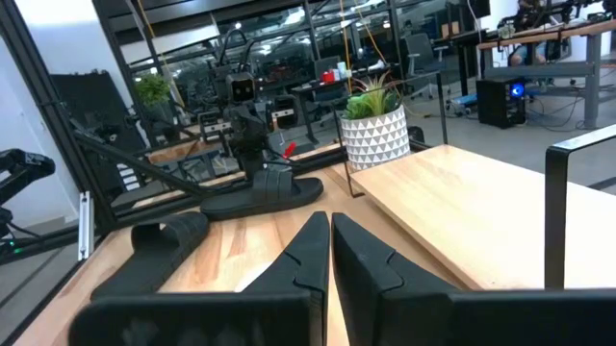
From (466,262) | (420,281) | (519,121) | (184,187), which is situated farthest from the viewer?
(519,121)

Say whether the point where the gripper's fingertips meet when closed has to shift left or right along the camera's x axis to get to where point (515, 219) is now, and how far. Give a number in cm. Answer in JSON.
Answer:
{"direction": "right", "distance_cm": 21.4}

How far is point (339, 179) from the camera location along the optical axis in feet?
2.232

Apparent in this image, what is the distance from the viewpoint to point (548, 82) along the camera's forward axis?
307.6 cm

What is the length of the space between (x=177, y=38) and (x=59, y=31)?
1.157 meters

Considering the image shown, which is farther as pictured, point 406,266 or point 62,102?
point 62,102

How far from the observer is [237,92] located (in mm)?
573

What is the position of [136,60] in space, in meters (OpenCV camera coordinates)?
(-1.959, -1.274, 3.581)

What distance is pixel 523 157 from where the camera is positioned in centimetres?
237.1

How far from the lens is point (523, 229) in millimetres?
316

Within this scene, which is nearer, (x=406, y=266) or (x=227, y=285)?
(x=406, y=266)

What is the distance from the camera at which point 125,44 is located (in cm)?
353.0

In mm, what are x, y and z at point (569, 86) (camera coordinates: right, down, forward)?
(2439, -773, 2868)

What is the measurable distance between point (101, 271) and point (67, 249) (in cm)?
23.9

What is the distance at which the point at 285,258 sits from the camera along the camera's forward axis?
0.072m

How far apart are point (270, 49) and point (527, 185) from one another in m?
4.314

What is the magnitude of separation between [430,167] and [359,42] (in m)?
4.463

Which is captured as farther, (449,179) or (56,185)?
(56,185)

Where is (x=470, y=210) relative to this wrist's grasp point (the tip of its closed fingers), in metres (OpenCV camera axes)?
(0.182, 0.029, 0.256)

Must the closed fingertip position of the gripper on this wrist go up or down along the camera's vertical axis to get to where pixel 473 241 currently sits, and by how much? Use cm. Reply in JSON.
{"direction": "down", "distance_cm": 5.4}

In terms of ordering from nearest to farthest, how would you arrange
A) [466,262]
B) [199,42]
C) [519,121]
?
[466,262] → [519,121] → [199,42]

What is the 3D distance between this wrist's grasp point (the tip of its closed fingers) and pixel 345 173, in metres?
0.599

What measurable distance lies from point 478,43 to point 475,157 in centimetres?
358.4

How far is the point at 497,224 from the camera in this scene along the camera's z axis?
1.092 feet

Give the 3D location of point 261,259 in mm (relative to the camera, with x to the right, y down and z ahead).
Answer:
(-65, 128, 451)

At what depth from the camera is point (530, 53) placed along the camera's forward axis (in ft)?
10.726

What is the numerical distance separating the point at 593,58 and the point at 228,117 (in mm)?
3251
